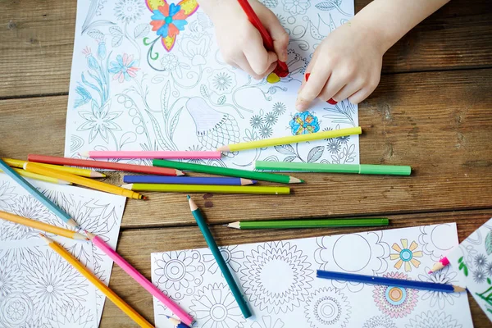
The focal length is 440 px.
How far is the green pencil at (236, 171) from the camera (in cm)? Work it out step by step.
Opposite edges: (152, 162), (304, 181)
Real size across the view: about 19.2 cm
Size in pixels = sqrt((304 - 152)^2 + (181 - 162)^2) = 153 px
Depth = focal length * real size / size in pixels = 440 * 19.2 / 153 = 55.2 cm
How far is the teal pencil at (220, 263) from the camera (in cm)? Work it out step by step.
Opposite edges: (187, 195), (248, 317)
Real size across the view: about 16.4 cm
Size in pixels = sqrt((248 - 187)^2 + (317 - 195)^2) = 136 px
Depth = focal length * real size / size in pixels = 440 * 16.4 / 136 = 53.1 cm
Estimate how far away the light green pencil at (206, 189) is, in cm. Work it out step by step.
Opposite edges: (123, 187), (291, 190)
Real size across the view: about 21.1 cm
Size in pixels = sqrt((291 - 123)^2 + (190 - 187)^2) = 168 px
Depth = focal length * real size / size in pixels = 440 * 21.1 / 168 = 55.3 cm
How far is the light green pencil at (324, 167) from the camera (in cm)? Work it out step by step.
Opposite edges: (255, 165), (412, 170)
Real size across the view: about 19.6 cm
Size in pixels = sqrt((412 - 255)^2 + (170 - 165)^2) = 157 px
Depth = focal length * real size / size in pixels = 440 * 19.6 / 157 = 54.9 cm
